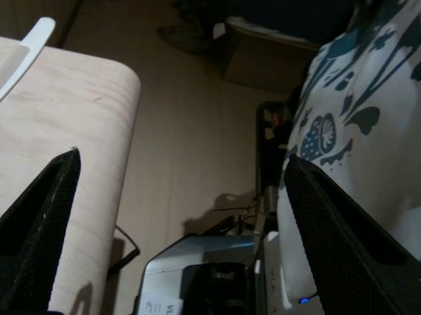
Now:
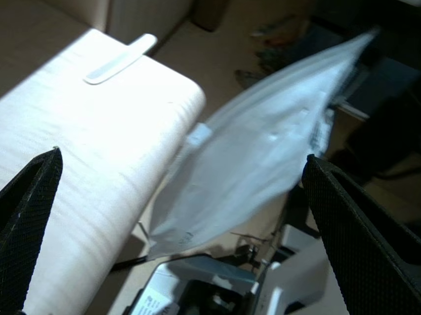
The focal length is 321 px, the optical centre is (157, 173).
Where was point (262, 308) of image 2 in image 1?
[274, 289]
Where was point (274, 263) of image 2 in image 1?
[270, 233]
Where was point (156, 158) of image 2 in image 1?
[105, 177]
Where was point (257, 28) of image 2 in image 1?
out of view
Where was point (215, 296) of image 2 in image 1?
[213, 272]
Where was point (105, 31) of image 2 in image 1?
out of view
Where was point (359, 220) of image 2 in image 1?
on the gripper
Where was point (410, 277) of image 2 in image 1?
on the gripper
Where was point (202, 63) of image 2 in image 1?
[120, 32]
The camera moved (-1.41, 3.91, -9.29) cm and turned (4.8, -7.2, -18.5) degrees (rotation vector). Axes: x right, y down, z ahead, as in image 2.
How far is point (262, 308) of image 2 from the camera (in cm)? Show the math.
In image 1: (274, 289)
Lens distortion: small
Without the rotation = (274, 289) rotated by (-4.8, 7.2, 18.5) degrees = (275, 368)
Shift in y = 368 - 308 = 60 px
Pixels from centre = 368 - 173 = 195 px
Depth = (focal length * move down - pixels from centre * move ahead) / shift = (321 * 3.91 - 195 * (-9.29)) / 60 = (1255.11 - (-1811.55)) / 60 = 3066.66 / 60 = 51.1 cm
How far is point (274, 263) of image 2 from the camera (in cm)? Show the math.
In image 1: (270, 233)
Lens distortion: small
Without the rotation = (270, 233) rotated by (-4.8, 7.2, 18.5) degrees = (289, 307)
Shift in y = 307 - 263 = 44 px
Pixels from centre = 307 - 173 = 134 px
Depth = (focal length * move down - pixels from centre * move ahead) / shift = (321 * 3.91 - 134 * (-9.29)) / 44 = (1255.11 - (-1244.86)) / 44 = 2499.97 / 44 = 56.8 cm
